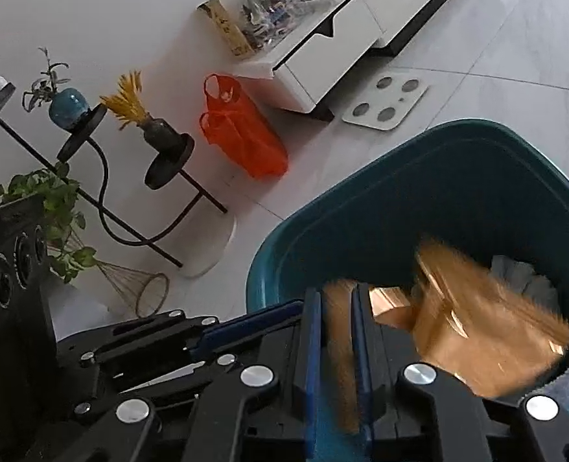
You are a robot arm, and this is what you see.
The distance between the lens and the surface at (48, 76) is 40.6 in.
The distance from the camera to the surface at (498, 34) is 47.7 in.
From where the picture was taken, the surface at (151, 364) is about 5.4 in away.
